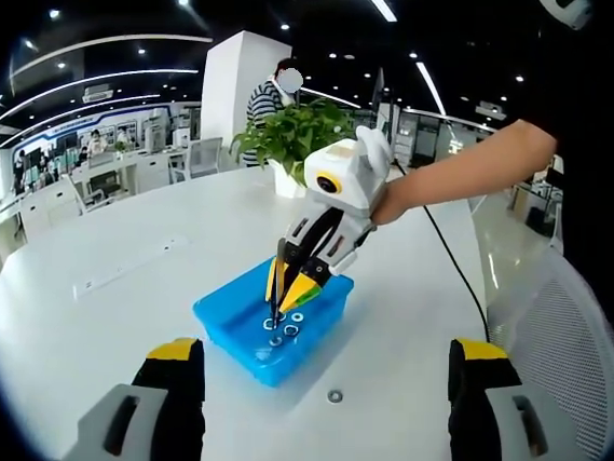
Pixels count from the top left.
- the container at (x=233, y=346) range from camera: 18 centimetres
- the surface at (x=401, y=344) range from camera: 24 centimetres
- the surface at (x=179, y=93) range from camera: 409 centimetres
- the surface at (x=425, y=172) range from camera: 26 centimetres
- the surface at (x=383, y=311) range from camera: 30 centimetres
